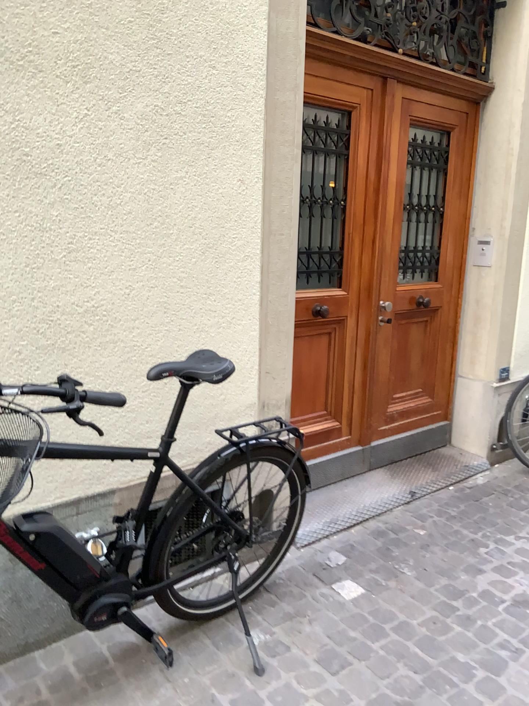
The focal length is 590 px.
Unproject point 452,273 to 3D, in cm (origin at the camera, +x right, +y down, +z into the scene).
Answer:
(114, -48, 363)

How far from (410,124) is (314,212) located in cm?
81

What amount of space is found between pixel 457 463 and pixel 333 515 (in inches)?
43.2

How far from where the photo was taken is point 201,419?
229 centimetres

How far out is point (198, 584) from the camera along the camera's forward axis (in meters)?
2.35

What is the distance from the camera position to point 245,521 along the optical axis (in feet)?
7.50

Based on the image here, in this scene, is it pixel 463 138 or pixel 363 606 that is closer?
pixel 363 606

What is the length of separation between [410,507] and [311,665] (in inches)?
51.8

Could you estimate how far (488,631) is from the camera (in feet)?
7.15

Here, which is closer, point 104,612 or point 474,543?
point 104,612

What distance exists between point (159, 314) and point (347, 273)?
51.5 inches

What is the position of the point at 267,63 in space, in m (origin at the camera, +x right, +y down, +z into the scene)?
(0.01, -1.06, 2.19)

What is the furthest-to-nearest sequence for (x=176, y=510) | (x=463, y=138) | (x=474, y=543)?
(x=463, y=138)
(x=474, y=543)
(x=176, y=510)

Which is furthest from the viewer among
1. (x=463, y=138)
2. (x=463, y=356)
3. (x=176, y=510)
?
(x=463, y=356)

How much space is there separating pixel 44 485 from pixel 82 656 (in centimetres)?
59

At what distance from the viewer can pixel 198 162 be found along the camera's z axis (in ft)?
6.81

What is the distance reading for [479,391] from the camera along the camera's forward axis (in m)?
3.62

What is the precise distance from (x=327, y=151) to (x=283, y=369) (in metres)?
1.13

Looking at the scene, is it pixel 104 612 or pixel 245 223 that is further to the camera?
pixel 245 223

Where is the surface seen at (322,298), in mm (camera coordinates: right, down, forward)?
(290, -271, 3023)

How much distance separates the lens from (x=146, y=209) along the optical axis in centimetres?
198

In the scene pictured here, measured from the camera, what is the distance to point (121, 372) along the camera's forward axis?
6.68ft

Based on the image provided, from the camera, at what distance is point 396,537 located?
281 centimetres
